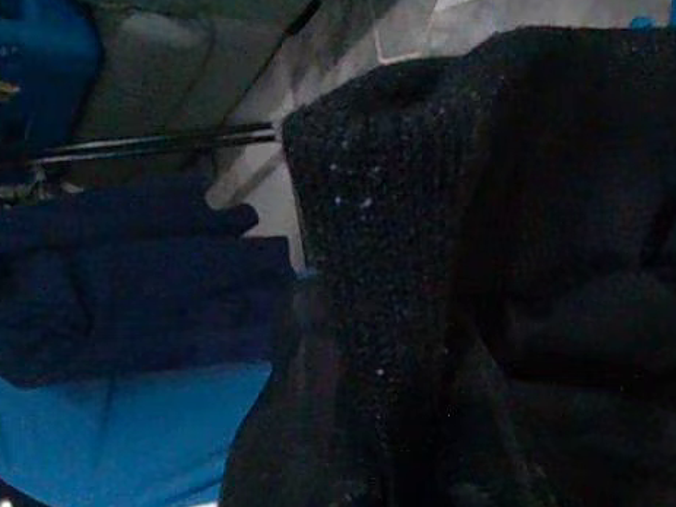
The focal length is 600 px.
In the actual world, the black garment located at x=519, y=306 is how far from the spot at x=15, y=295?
Approximately 64.0 centimeters.
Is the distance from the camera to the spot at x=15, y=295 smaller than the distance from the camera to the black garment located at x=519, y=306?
No.
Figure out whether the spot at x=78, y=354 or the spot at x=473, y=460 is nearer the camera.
The spot at x=473, y=460.
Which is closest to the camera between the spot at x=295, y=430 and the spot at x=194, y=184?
The spot at x=295, y=430.
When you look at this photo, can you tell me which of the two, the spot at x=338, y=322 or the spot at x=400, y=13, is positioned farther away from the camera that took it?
The spot at x=400, y=13.
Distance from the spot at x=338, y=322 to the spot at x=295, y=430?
Approximately 1.2 centimeters.
